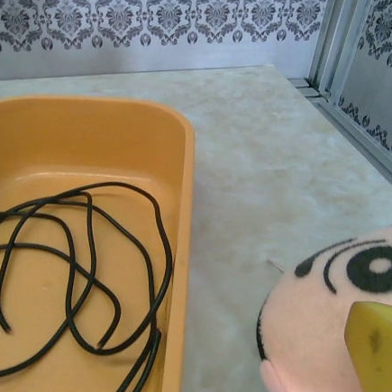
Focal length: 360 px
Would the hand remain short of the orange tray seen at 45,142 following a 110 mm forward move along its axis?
Yes.
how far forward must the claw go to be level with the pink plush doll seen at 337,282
2.4 cm.
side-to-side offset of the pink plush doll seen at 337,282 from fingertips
Right by 5.6 cm.
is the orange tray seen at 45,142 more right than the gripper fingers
No.
